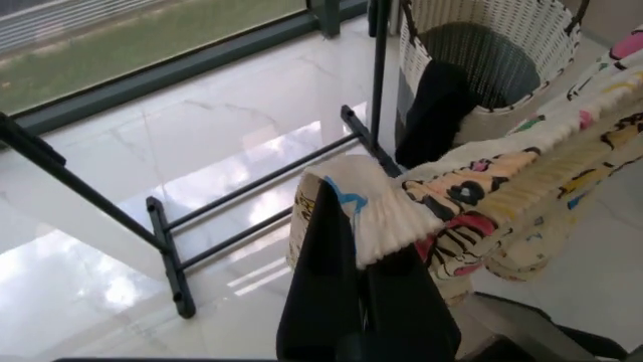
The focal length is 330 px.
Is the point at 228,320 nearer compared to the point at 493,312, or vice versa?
the point at 493,312

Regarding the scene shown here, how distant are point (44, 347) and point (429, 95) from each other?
3.888 ft

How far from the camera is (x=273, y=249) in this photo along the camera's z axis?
0.99 meters

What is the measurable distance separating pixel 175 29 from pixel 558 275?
5.166ft

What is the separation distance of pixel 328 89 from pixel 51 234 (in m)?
1.11

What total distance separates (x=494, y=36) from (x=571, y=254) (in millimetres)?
669

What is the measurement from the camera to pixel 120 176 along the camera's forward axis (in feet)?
3.91

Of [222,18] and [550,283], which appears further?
[222,18]

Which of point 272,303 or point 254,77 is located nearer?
point 272,303

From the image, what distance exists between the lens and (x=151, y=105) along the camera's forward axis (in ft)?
4.48

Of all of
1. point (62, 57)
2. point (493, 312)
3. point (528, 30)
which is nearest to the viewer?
point (493, 312)

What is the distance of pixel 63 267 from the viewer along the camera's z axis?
3.334 feet

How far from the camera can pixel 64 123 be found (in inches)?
51.66

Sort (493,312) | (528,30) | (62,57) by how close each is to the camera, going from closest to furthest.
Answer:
(493,312)
(528,30)
(62,57)

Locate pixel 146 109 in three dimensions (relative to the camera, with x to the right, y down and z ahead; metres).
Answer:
(-0.719, -0.301, 1.358)

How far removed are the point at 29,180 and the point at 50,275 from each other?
435mm

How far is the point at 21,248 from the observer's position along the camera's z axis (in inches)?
41.94

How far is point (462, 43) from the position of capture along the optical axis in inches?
41.69

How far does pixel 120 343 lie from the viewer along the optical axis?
0.88 m

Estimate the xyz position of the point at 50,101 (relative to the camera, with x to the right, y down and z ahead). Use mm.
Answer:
(-1077, -322, 1304)

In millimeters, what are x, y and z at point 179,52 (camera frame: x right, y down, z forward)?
(-596, -550, 1395)

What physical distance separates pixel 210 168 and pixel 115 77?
2.039ft

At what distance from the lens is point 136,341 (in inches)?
34.57
